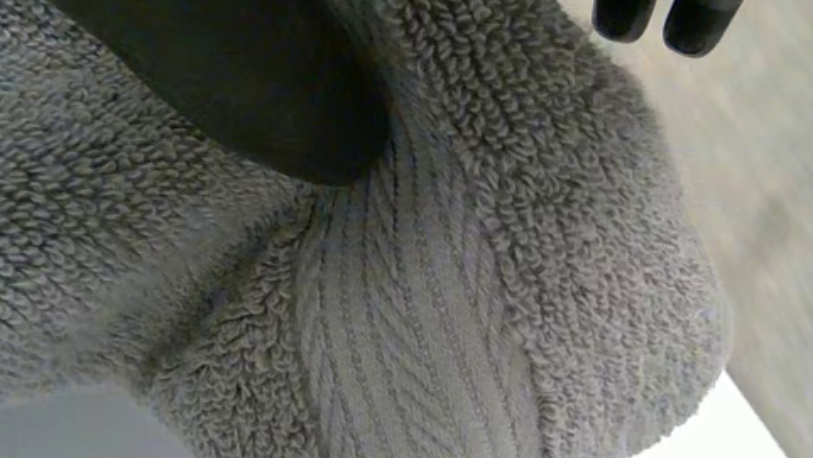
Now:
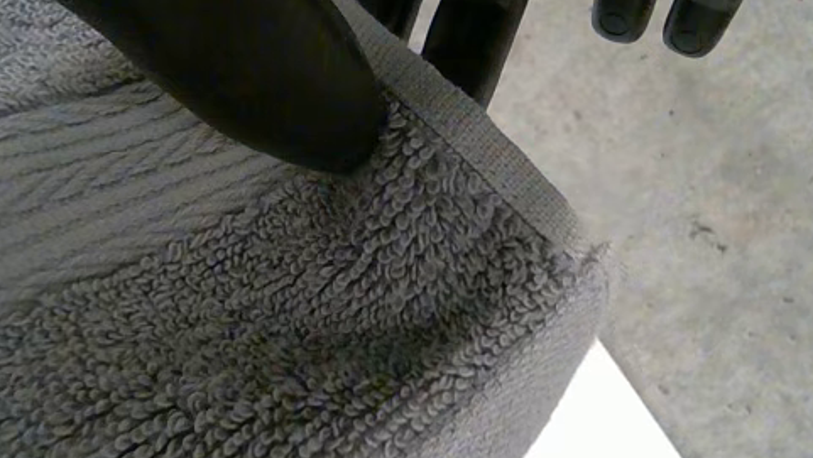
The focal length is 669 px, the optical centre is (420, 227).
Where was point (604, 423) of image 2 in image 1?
out of view
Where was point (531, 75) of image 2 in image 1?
out of view
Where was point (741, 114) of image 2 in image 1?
out of view
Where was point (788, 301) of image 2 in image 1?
out of view
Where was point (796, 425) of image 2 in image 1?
out of view
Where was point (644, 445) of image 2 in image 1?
out of view
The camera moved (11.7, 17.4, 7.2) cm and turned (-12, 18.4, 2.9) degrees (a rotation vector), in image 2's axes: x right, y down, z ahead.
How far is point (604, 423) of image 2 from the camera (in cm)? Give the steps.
Same point in image 1: out of view, so can't triangulate
Depth by eye ≈ 43.3 cm
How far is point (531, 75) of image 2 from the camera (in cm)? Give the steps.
Same point in image 1: out of view, so can't triangulate
Depth by eye ≈ 51.3 cm
